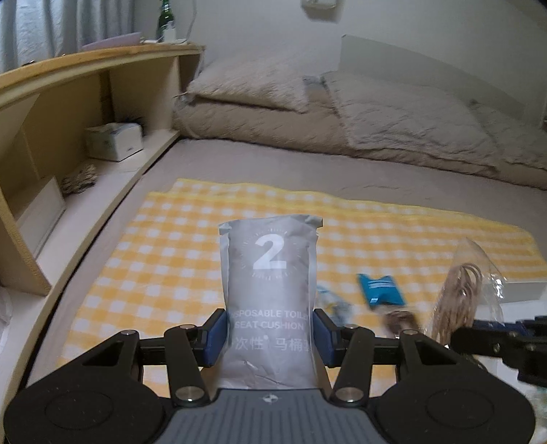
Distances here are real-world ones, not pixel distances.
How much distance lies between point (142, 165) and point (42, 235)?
0.979ft

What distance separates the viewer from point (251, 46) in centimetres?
96.5

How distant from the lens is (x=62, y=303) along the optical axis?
0.911 feet

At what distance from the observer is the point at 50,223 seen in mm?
365

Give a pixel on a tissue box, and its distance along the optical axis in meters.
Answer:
[114, 141], 0.566 meters

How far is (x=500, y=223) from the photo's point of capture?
56.6 centimetres

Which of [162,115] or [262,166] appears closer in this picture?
[262,166]

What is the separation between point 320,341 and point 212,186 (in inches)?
19.35

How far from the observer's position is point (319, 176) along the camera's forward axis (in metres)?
0.68

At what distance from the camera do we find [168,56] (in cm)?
62.5

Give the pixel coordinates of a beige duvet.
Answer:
(379,121)

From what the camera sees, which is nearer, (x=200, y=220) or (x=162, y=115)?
(x=200, y=220)

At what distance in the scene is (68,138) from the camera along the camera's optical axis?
0.54m

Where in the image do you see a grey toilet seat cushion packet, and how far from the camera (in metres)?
[270,292], 0.145 metres

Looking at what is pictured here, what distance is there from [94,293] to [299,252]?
0.979ft

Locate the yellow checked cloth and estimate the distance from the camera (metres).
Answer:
[183, 263], 0.376 metres

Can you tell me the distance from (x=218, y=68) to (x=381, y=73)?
27.93 inches

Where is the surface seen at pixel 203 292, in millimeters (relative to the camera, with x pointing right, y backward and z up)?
(-92, -338, -91)

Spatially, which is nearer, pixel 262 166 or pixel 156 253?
pixel 156 253

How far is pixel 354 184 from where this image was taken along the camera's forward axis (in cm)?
65.8

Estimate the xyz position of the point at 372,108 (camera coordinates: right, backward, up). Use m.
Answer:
(0.330, -0.812, 0.390)
